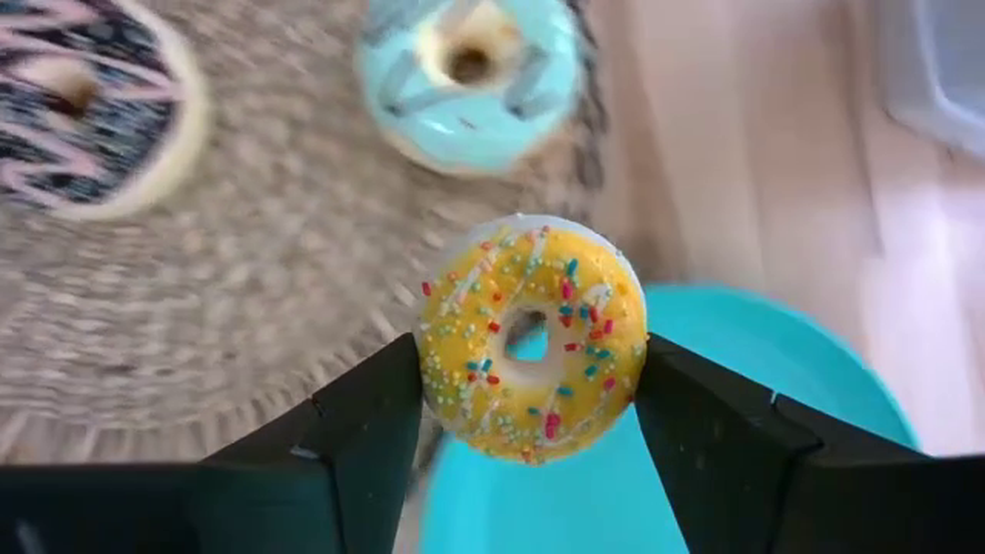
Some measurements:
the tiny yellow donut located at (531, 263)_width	43 millimetres.
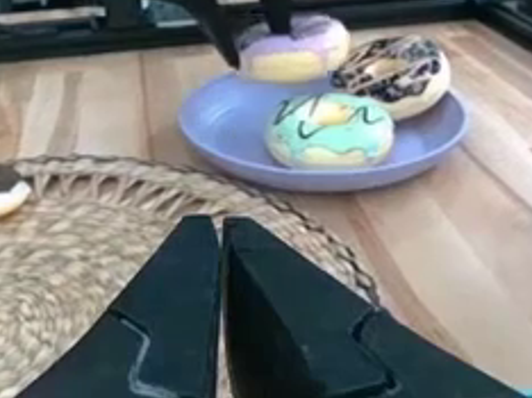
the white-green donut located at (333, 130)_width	79 millimetres.
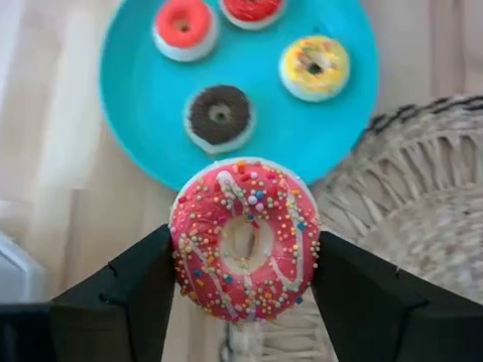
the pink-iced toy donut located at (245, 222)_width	41 millimetres.
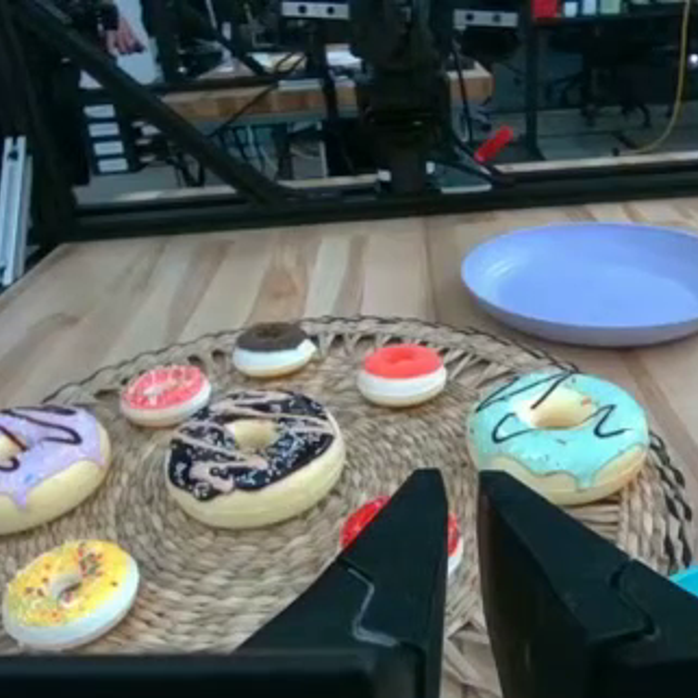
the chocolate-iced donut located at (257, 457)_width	77 millimetres.
